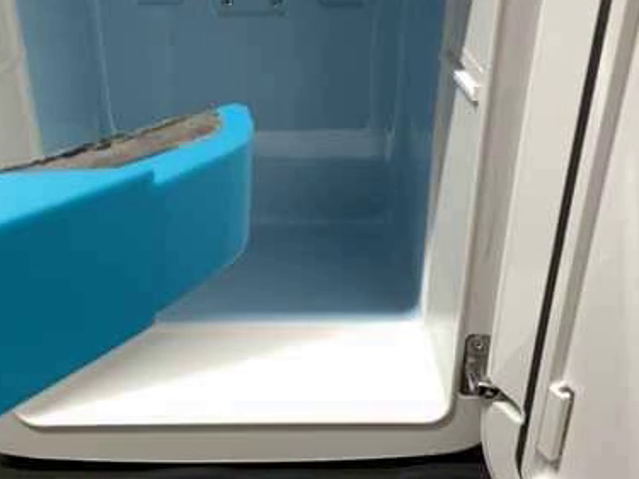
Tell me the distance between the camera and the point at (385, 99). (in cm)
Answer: 50.4
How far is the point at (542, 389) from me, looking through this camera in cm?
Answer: 30.4
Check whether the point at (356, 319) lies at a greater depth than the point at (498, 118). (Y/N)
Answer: Y
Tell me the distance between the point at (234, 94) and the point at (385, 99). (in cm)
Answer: 10.3
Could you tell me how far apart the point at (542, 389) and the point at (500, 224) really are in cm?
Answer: 7.0
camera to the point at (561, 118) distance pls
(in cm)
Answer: 26.7
